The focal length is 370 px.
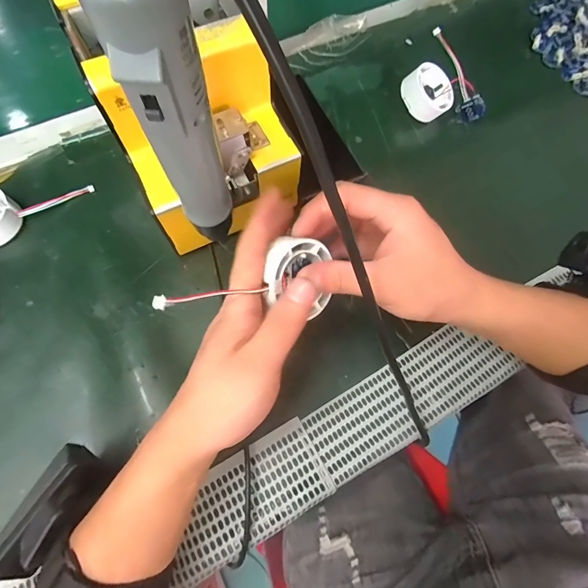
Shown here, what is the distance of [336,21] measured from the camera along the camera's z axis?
0.421 metres

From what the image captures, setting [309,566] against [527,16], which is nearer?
[309,566]

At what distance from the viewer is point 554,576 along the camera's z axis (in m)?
0.377

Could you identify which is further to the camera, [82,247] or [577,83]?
[577,83]

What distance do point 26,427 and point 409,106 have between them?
0.457m

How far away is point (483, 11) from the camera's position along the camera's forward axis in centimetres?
45.3

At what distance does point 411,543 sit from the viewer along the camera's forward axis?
0.416m

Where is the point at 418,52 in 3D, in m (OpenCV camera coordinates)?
(0.152, -0.297, 0.433)

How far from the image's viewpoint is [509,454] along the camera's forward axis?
1.651 ft

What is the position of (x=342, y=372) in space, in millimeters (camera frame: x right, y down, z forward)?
(39, 62, 305)

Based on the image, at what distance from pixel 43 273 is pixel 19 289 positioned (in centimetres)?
2.4

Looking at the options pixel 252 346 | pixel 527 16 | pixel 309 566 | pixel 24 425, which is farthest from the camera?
pixel 527 16

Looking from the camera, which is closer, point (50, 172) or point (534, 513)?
point (50, 172)

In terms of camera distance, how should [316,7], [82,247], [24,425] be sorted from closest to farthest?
1. [24,425]
2. [82,247]
3. [316,7]

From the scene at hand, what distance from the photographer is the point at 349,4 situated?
3.922 feet

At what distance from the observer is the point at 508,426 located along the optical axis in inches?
20.46

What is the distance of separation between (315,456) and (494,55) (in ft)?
1.691

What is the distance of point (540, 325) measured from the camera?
0.819ft

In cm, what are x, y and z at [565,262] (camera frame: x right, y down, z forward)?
(19.8, -2.4, 26.9)

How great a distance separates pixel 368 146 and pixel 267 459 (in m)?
0.316

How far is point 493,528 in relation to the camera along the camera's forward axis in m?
0.425

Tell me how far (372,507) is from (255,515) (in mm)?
219

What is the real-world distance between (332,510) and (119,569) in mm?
283
